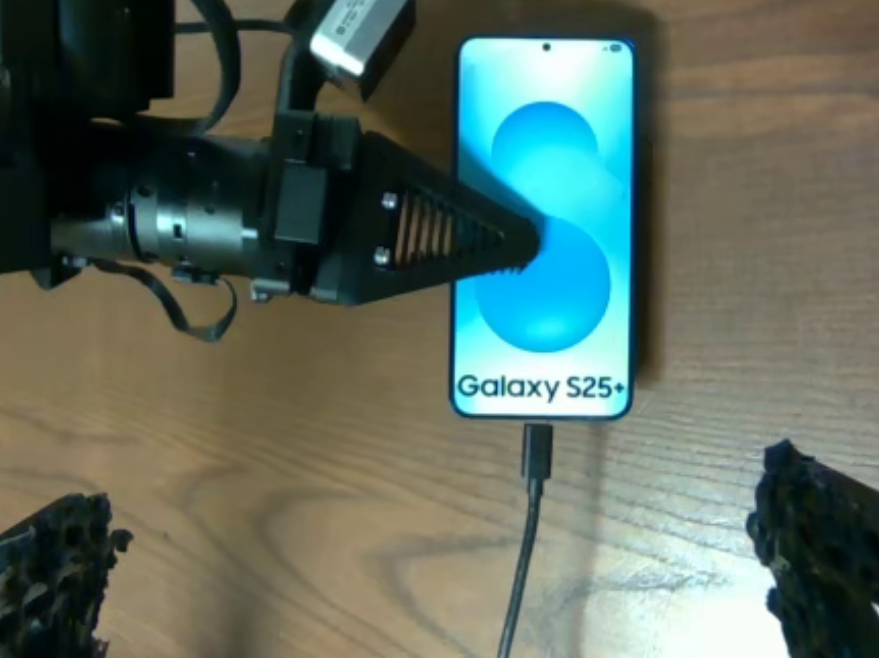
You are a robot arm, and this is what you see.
The remaining forward travel before the fingers are even with the phone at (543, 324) is 17 cm.
The off-center distance of the phone from the gripper centerline is 6 cm right.
